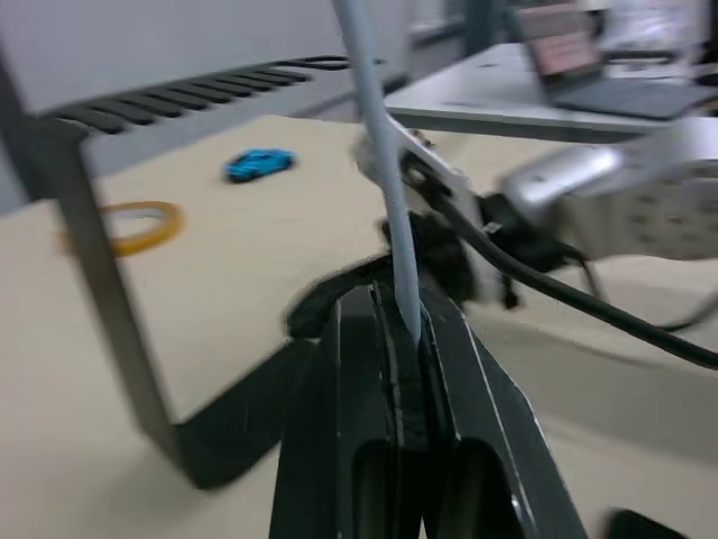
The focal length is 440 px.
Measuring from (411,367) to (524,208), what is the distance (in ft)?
0.68

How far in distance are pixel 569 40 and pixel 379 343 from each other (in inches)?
41.20

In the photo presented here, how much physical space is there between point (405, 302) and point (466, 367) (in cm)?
1.4

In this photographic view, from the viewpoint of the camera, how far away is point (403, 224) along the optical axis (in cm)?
7.1

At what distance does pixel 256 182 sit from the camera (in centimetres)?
62.5

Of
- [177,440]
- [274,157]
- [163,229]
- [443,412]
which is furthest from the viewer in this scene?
[274,157]

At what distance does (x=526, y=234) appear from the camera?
24.8cm

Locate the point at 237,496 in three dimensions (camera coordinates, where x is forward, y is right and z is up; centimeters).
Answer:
(21.5, -5.8, -11.1)

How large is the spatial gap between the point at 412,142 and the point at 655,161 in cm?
12.8

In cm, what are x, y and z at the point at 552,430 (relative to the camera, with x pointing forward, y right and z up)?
(22.6, 10.1, -8.3)

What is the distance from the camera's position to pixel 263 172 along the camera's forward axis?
0.64 meters

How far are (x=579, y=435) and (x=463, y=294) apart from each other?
9.3 centimetres

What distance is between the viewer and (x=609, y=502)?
0.19 metres

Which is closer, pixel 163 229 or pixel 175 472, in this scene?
pixel 175 472

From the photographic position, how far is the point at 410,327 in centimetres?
7.2

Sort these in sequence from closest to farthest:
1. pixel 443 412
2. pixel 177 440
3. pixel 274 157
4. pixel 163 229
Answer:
pixel 443 412
pixel 177 440
pixel 163 229
pixel 274 157

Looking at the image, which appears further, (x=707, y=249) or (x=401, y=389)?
(x=707, y=249)

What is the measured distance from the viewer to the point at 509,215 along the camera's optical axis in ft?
0.81

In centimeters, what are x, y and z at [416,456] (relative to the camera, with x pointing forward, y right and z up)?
(5.9, 0.8, -2.5)

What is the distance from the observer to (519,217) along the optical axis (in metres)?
0.25

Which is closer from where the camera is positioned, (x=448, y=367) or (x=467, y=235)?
(x=448, y=367)

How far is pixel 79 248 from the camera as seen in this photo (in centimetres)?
17.4

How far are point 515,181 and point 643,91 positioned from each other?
0.82 metres
